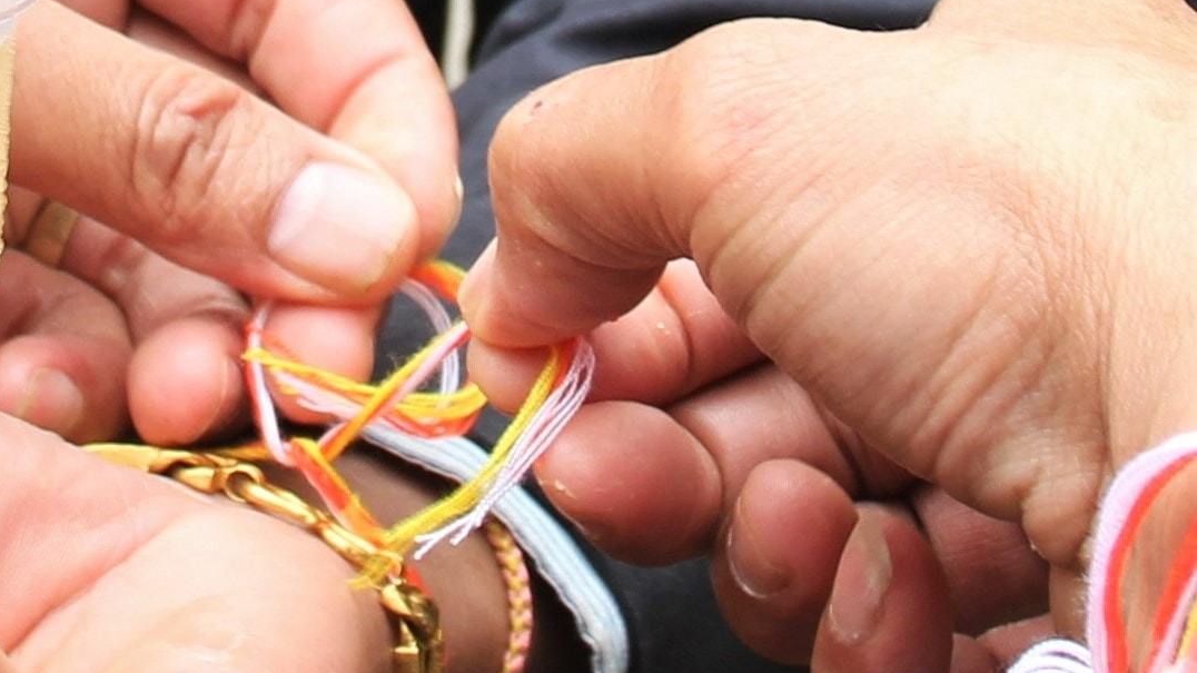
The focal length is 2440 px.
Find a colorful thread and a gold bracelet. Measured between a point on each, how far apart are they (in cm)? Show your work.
Colorful thread: pixel (409, 416), depth ≈ 35.2 cm
Gold bracelet: pixel (374, 572), depth ≈ 33.2 cm
Difference in the image plane ≈ 2.1 cm
Depth difference = 35.2 − 33.2 = 2.0 cm
Total distance = √(difference in the image plane² + depth difference²) = √(2.1² + 2.0²) = 2.9 cm
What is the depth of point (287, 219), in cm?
36.1
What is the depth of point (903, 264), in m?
0.265
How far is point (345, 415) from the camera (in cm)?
35.5
